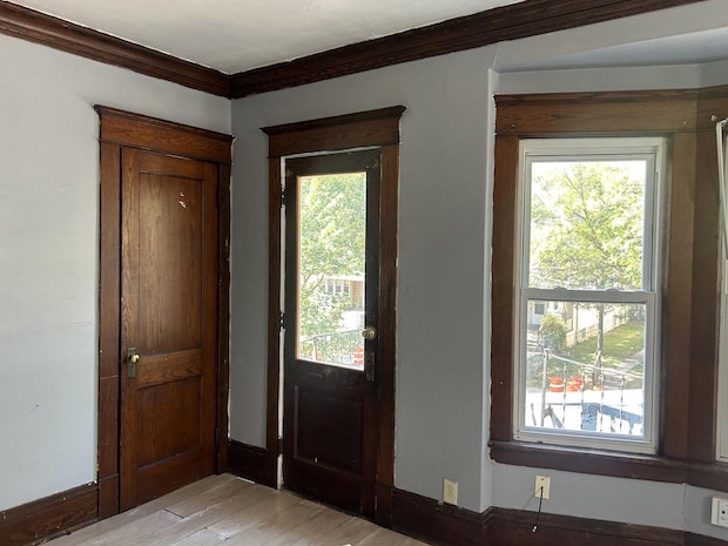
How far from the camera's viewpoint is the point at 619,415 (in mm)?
2531

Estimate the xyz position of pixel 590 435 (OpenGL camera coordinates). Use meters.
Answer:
(1.09, -0.78, -2.54)

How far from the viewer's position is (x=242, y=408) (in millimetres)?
3418

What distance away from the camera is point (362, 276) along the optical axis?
2.92 metres

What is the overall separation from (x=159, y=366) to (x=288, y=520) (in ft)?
3.71

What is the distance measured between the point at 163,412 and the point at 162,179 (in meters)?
1.37

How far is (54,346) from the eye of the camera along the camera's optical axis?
262 cm

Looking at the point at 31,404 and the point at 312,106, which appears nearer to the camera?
the point at 31,404

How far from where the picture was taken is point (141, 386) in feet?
9.82

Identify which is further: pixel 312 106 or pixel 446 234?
pixel 312 106

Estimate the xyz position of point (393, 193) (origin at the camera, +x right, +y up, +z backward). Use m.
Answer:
(0.16, 0.41, -2.74)

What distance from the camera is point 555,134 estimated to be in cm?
251

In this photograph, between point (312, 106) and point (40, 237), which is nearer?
point (40, 237)

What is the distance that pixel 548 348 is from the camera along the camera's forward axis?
2610mm

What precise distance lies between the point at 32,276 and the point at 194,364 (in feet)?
3.50

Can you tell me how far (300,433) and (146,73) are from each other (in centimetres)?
227

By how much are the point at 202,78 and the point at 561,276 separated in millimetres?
2363

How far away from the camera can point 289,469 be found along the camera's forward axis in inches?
127

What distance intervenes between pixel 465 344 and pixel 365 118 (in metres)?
1.30

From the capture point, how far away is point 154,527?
2750 mm

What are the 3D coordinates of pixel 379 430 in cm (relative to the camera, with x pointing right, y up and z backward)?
(8, -84, -283)
